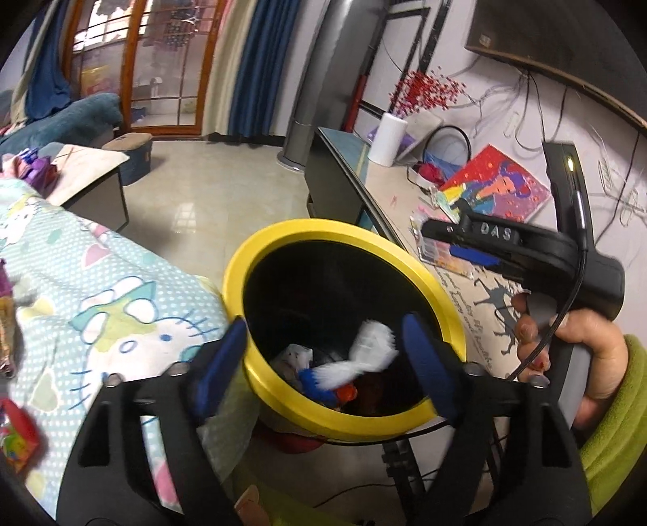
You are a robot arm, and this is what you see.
Of the two, the surface at (x=250, y=272) and the surface at (x=280, y=114), which one is farther back?
The surface at (x=280, y=114), by depth.
how much deeper in the frame is the surface at (x=131, y=211) than the surface at (x=210, y=391)
86.8 cm.
Find the distance between the surface at (x=125, y=303) and the camera.
It's about 12.3 cm away.
How far from the camera would you say the surface at (x=339, y=302) is?
40.1 cm, roughly.
